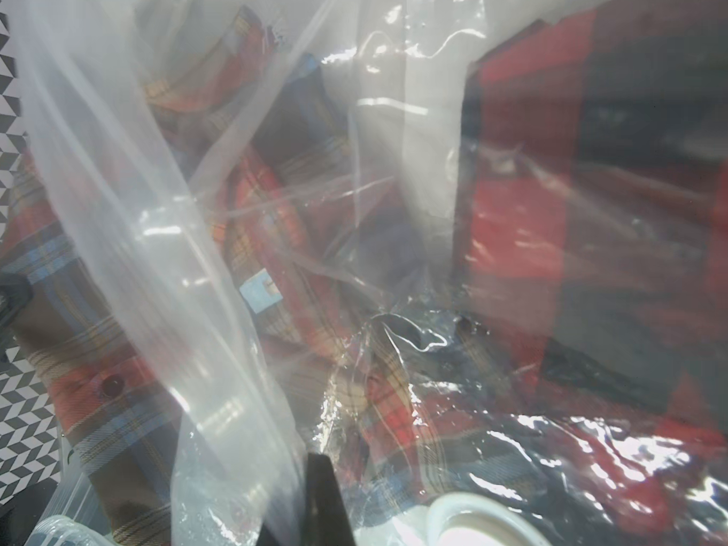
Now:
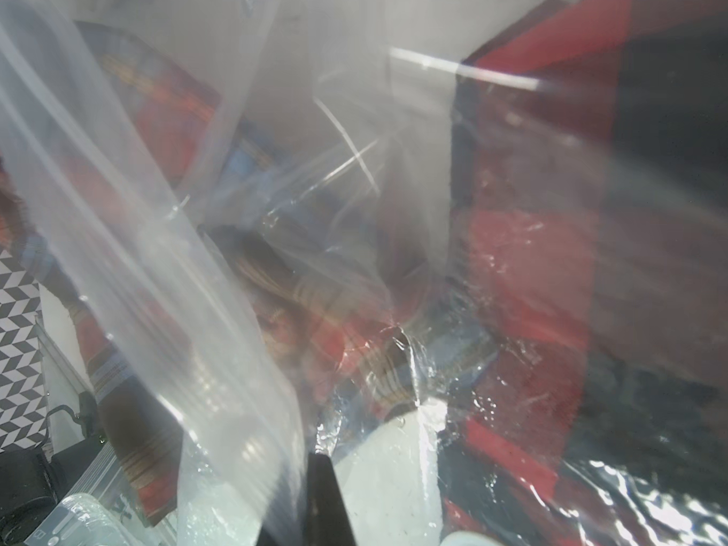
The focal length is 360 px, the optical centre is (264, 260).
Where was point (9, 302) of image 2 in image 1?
[32, 367]
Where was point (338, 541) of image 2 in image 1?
on the gripper
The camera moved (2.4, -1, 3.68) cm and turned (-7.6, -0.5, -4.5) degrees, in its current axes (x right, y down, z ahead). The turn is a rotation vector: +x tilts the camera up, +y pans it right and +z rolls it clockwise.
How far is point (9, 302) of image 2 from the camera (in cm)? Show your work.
Same point in image 1: (32, 367)
Lens distortion: small, but non-square pixels can throw off triangulation
Estimated depth: about 59.8 cm
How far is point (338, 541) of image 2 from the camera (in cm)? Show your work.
Same point in image 1: it moves with the camera, so can't triangulate
Estimated depth: about 6.2 cm
